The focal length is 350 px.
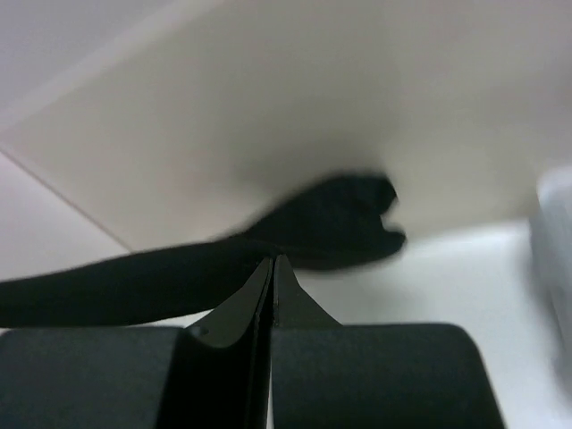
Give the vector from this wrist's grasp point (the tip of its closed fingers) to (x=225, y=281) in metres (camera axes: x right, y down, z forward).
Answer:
(-0.026, 0.013, 0.025)

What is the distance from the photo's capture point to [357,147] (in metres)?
0.57

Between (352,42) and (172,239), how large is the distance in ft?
2.17

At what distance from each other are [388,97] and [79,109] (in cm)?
51.9

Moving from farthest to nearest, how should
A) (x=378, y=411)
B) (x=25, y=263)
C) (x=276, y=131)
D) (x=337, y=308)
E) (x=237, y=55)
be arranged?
(x=25, y=263) → (x=337, y=308) → (x=276, y=131) → (x=237, y=55) → (x=378, y=411)

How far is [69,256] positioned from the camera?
2.797 ft

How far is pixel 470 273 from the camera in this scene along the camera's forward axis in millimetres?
618

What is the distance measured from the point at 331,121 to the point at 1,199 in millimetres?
718

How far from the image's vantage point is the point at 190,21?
0.46 m

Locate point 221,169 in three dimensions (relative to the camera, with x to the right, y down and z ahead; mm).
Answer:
(-125, -91, 662)

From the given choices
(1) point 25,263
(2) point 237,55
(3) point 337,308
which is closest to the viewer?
(2) point 237,55

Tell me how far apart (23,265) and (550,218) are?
1.00m

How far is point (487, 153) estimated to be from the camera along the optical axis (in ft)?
1.76

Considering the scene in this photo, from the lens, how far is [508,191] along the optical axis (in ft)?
1.93

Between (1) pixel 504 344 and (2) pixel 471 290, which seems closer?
(1) pixel 504 344

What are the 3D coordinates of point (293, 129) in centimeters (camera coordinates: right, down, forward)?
(1.0, -14.1, 55.9)

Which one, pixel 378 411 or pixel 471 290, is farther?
pixel 471 290

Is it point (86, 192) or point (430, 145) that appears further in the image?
point (86, 192)

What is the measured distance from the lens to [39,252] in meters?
0.80

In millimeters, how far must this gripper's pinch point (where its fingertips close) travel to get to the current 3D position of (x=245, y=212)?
612

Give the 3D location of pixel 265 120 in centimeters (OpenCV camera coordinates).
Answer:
(-3.4, -15.4, 55.6)

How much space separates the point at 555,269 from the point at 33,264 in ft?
3.22

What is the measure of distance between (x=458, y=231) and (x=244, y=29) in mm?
526

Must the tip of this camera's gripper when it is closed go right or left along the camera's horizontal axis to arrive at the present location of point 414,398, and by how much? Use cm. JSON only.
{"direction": "right", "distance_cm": 1.6}

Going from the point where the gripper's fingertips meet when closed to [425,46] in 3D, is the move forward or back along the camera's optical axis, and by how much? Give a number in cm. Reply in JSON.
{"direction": "forward", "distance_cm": 27.9}

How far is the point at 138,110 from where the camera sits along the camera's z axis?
0.58m

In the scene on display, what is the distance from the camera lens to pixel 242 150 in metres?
0.61
